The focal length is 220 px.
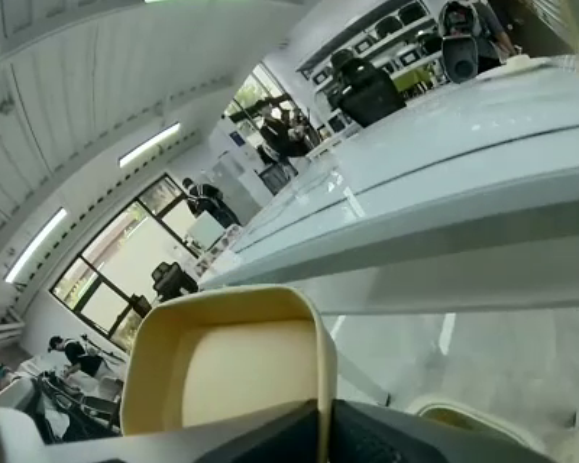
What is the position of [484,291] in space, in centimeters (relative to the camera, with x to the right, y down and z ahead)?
(25.9, 6.5, 21.5)

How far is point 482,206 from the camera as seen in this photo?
0.294ft

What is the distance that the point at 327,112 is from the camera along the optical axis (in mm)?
3262

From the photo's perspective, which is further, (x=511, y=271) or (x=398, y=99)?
(x=398, y=99)

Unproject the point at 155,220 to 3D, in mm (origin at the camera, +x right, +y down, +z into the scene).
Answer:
(-2908, -349, 4616)

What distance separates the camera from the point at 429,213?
0.110 metres

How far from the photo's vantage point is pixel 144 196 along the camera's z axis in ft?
15.284

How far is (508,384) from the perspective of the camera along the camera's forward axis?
14.05 inches

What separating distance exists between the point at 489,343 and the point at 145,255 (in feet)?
17.578

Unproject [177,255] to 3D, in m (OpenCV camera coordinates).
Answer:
(-2.416, 0.419, 4.562)

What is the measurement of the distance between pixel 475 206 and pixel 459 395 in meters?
0.792

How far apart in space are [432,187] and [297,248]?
117 mm

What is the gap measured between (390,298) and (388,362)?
25.79 inches

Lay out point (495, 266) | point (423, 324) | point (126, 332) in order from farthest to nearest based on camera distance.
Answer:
1. point (126, 332)
2. point (423, 324)
3. point (495, 266)

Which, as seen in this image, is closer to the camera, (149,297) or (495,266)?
(495,266)

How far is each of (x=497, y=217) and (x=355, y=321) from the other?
1.137 m

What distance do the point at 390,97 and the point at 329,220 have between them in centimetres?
141.1

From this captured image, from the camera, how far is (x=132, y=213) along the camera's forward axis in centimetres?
442.0

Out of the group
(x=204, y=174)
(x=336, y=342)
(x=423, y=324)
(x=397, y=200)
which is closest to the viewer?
(x=397, y=200)

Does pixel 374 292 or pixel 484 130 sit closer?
pixel 484 130

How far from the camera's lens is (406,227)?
0.126 meters

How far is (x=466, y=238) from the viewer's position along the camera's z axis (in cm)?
11.5

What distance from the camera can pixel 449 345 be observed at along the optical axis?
0.619m
